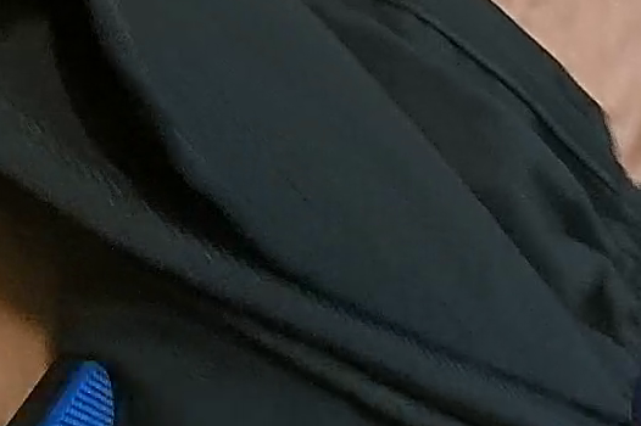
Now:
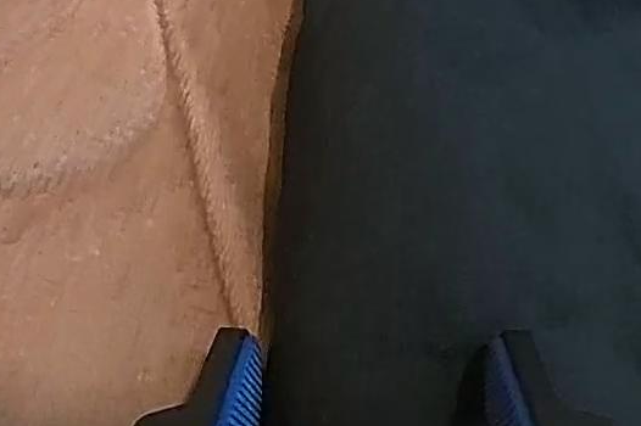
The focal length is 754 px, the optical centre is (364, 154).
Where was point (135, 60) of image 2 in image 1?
hidden
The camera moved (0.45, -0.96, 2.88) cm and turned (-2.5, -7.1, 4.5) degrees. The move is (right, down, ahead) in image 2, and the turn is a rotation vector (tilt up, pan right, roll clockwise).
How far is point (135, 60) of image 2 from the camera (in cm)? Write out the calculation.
In image 1: hidden, so can't triangulate
Estimated depth ≈ 12.7 cm
